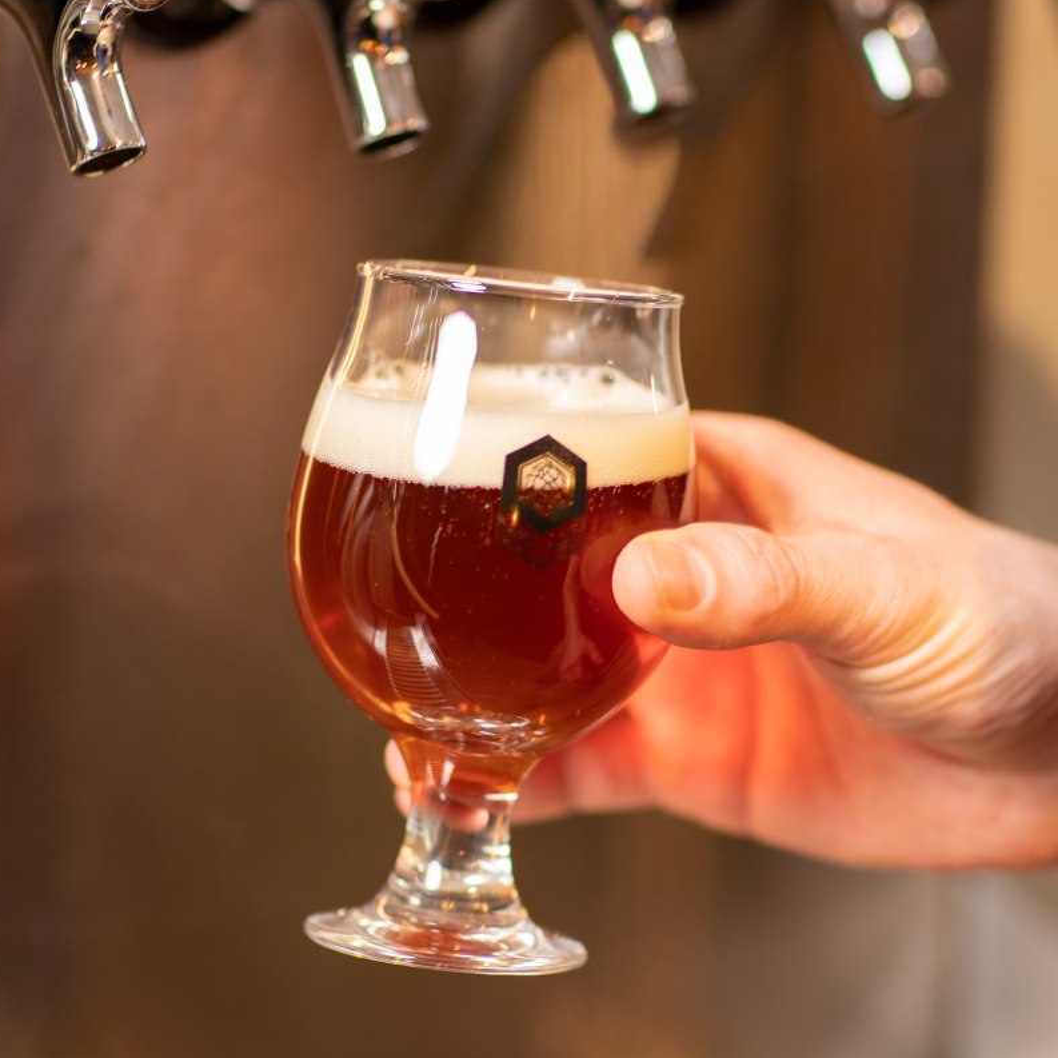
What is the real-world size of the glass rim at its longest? 2.7 inches
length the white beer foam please 3.1 inches
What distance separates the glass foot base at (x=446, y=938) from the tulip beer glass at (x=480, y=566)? 3.2 inches
